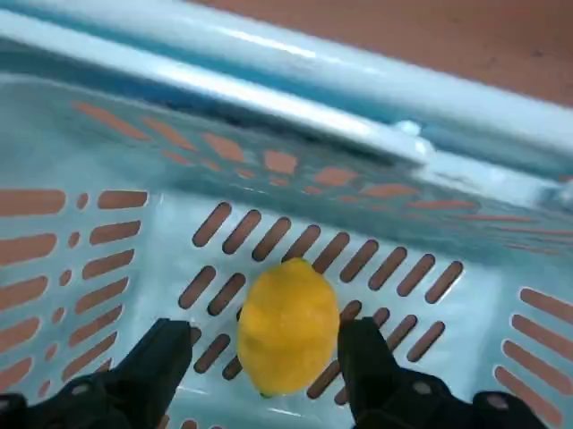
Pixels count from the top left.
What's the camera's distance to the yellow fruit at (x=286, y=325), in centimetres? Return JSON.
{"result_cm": 19.5}
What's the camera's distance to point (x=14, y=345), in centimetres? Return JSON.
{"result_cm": 14.3}
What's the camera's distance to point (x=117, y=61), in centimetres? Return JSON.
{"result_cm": 6.7}
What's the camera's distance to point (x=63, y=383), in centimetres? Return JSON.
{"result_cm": 18.3}
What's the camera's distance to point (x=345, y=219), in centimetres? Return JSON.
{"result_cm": 24.8}
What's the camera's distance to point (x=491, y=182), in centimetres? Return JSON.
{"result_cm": 8.2}
